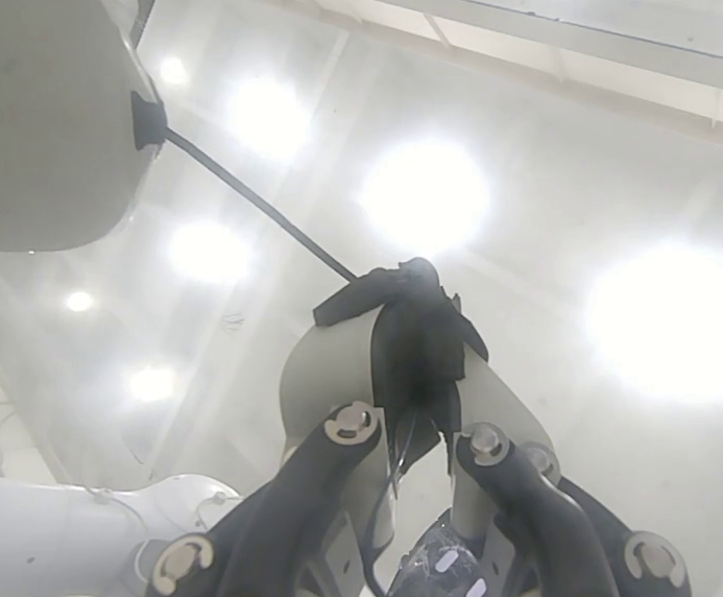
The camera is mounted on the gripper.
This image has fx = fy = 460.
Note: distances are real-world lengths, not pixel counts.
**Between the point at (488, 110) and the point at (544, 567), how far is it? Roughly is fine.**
597cm

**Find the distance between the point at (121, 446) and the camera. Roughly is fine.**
600cm

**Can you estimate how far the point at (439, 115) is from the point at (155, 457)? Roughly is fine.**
525cm

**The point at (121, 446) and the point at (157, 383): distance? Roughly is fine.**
102cm

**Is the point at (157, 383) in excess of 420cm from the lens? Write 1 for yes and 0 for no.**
1

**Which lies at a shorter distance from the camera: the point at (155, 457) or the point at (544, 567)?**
The point at (544, 567)

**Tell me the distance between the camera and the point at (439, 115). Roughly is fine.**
564cm

